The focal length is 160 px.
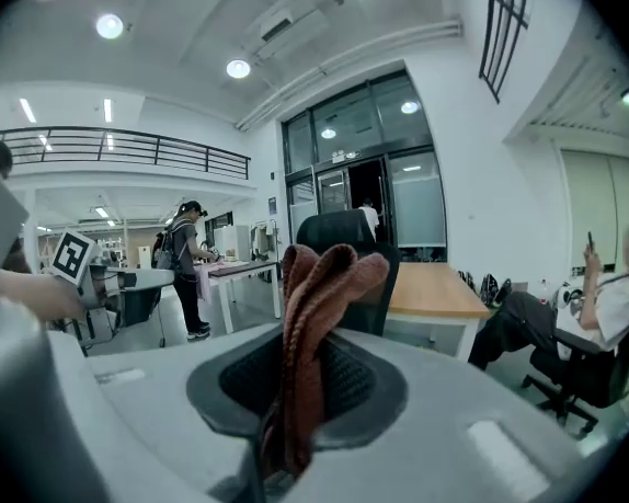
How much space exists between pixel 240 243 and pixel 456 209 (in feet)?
16.143

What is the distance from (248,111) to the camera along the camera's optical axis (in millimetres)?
3724

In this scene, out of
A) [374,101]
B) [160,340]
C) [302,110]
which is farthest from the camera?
[302,110]

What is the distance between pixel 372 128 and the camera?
2.868m

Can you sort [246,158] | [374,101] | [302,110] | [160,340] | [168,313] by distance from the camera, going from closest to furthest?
[160,340] → [168,313] → [374,101] → [302,110] → [246,158]

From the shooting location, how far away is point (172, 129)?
247.5 centimetres

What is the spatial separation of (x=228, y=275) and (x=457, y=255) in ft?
10.390

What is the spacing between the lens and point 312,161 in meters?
3.657

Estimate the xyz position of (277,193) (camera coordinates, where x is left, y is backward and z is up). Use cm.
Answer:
(90.4, -390.6, 144.4)

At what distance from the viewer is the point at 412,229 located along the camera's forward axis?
2.778 metres

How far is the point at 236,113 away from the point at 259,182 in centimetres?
223.4

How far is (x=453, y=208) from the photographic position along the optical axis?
7.092ft

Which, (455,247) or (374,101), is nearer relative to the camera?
(455,247)

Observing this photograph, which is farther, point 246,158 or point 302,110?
point 246,158

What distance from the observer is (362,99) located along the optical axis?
9.296ft

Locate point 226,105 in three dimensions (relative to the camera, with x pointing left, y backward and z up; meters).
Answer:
(2.365, -3.233, 3.991)

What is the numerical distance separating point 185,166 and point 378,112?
447.2cm

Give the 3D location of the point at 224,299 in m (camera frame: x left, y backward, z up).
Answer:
(0.858, -1.434, -0.472)

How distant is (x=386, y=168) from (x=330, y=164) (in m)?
1.194

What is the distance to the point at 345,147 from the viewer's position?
10.602 feet

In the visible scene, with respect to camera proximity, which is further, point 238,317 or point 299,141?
point 299,141

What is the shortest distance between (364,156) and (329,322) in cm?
359.7

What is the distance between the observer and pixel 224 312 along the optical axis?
1436 mm
